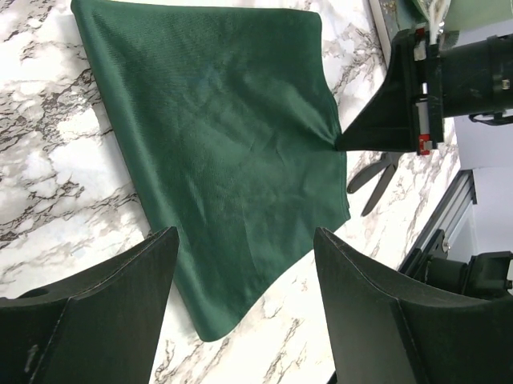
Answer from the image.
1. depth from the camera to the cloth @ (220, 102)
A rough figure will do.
Roughly 27 centimetres from the viewpoint.
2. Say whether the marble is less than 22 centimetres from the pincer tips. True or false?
true
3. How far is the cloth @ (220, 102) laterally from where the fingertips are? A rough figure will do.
That's 3 centimetres left.
